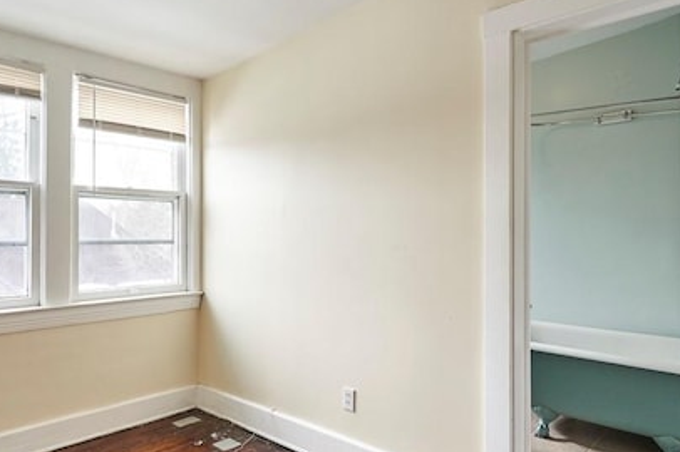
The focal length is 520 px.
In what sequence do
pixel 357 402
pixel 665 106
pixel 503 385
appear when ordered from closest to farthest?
pixel 503 385 → pixel 357 402 → pixel 665 106

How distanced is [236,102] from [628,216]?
2.69m

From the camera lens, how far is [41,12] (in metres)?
2.42

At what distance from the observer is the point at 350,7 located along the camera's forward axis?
2649 mm

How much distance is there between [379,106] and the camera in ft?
8.31

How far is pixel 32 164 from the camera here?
8.80 ft

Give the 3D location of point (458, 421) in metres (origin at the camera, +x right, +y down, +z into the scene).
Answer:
(0.49, 0.82, 2.26)

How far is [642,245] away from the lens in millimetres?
3616

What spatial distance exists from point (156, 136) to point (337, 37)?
138 cm

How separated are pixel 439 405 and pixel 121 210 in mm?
2160

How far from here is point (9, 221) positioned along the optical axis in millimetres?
2602

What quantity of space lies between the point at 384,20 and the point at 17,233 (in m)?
2.20

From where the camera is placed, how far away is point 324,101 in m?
2.79

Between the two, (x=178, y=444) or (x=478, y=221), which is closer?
(x=478, y=221)

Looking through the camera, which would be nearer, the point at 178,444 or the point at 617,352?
the point at 178,444

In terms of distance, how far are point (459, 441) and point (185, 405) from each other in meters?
1.93

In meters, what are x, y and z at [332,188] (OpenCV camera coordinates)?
(-0.05, -0.20, 2.74)

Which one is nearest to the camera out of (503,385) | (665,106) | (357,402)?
(503,385)

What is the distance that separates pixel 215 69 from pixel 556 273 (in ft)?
9.25

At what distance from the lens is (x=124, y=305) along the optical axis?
3047mm

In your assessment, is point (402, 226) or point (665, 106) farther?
point (665, 106)

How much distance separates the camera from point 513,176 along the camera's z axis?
211 cm

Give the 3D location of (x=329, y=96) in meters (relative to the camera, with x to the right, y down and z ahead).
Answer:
(-0.07, -0.69, 2.77)
